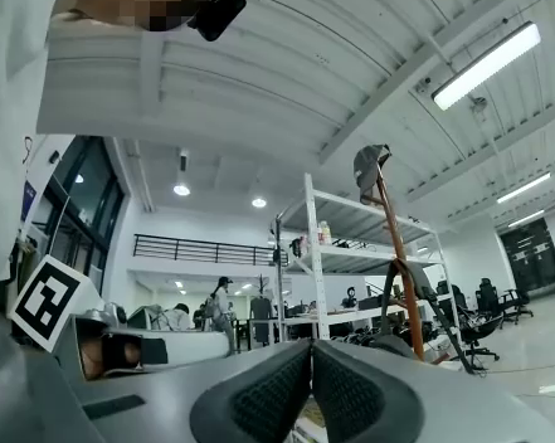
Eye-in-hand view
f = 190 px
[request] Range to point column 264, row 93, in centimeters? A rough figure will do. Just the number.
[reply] 167
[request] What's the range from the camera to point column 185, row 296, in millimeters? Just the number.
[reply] 6410
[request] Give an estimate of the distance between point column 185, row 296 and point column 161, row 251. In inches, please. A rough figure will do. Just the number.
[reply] 72
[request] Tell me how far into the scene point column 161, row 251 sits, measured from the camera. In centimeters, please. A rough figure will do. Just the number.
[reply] 609
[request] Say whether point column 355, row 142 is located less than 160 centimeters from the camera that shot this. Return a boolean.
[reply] False
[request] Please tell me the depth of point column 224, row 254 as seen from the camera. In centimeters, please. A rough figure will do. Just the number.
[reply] 626
